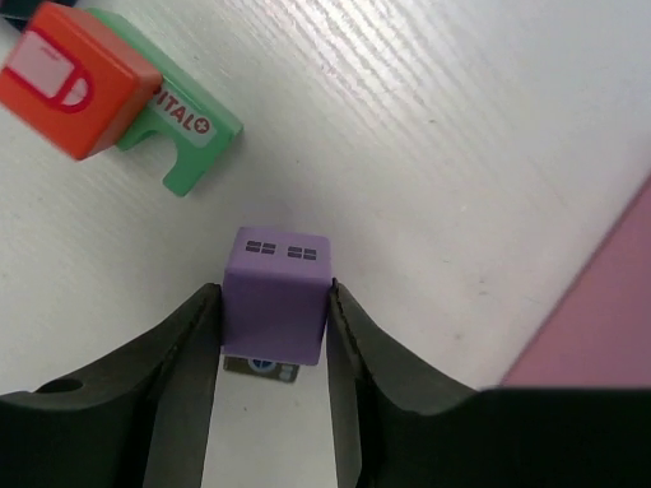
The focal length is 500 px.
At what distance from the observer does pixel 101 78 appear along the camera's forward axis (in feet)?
0.411

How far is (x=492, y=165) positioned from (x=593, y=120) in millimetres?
42

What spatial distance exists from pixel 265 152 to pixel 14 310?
5.09 inches

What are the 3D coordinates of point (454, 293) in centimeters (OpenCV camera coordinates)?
(5.6, 2.2, 22.2)

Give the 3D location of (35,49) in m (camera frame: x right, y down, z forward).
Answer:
(-0.074, -0.050, 0.121)

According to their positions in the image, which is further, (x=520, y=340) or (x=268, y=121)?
(x=520, y=340)

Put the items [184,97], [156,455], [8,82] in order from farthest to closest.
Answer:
1. [184,97]
2. [8,82]
3. [156,455]

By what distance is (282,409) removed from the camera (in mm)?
236

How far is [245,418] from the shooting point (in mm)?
237

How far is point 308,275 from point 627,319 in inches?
5.06

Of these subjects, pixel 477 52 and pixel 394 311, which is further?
pixel 394 311

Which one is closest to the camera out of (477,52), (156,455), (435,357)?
(156,455)

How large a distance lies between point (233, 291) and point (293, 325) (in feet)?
0.066

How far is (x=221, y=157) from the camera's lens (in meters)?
0.194

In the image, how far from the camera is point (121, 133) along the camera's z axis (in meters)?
0.153

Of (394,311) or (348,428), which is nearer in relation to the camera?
(348,428)

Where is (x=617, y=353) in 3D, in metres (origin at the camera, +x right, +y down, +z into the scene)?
(0.106, 0.040, 0.188)

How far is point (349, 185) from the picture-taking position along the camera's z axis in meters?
0.202

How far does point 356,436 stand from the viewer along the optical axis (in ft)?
0.255

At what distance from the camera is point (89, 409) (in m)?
0.052

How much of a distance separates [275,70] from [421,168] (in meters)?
0.069

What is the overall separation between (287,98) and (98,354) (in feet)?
0.459

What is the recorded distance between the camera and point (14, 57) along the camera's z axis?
12.1 centimetres
